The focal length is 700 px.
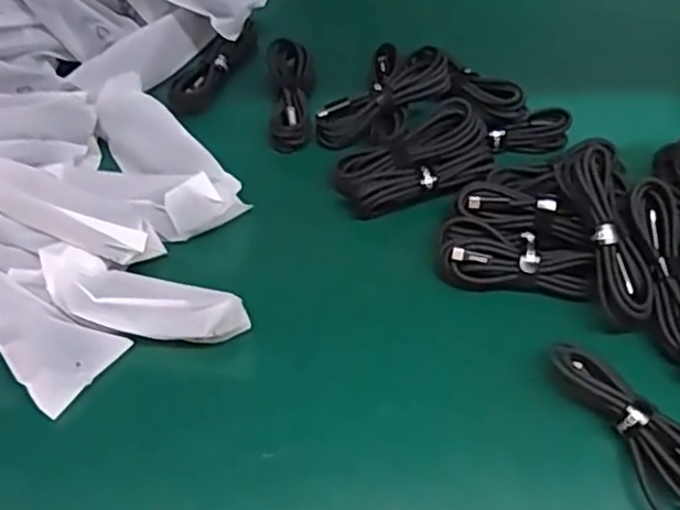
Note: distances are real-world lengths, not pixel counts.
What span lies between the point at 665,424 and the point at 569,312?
8.9 cm

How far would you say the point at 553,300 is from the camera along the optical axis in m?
0.447

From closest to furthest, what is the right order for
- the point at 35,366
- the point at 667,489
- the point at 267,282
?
the point at 667,489
the point at 35,366
the point at 267,282

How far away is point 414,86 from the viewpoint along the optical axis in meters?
0.529

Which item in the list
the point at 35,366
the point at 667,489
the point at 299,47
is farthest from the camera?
the point at 299,47

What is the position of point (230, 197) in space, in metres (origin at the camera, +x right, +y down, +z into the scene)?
(-0.076, -0.040, 0.482)

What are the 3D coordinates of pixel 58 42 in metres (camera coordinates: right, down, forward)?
(-0.240, -0.182, 0.593)

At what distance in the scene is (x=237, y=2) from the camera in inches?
23.74

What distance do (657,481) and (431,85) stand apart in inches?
12.32

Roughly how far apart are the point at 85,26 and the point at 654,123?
1.569ft

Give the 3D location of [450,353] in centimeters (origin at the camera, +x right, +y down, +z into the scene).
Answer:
(6.9, 6.2, 43.8)

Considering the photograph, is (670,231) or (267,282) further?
(267,282)

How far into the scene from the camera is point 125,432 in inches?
16.44

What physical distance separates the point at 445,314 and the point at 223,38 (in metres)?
0.317

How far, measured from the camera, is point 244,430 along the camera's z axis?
0.418m

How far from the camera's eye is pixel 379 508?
38.5 centimetres

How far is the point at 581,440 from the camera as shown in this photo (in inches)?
15.98

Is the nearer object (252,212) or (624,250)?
(624,250)

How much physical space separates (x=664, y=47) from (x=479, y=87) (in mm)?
259

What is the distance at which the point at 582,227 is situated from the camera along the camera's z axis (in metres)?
0.454

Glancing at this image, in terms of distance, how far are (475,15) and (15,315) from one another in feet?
1.666

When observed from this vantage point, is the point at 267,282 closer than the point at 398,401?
No

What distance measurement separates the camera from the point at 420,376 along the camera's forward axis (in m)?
0.432
